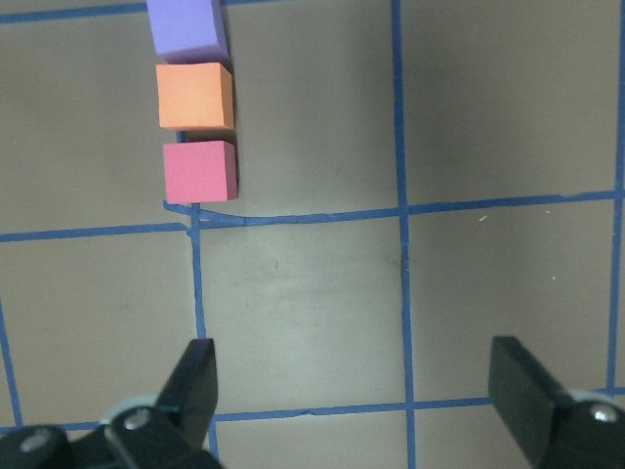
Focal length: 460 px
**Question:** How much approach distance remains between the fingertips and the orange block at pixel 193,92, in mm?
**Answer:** roughly 288 millimeters

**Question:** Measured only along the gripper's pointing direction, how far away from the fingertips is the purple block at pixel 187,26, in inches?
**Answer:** roughly 10.9 inches

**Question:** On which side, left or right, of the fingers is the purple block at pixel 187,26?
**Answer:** left

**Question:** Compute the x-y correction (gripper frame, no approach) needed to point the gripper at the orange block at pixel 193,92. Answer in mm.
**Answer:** 135 millimeters to the left / 111 millimeters up

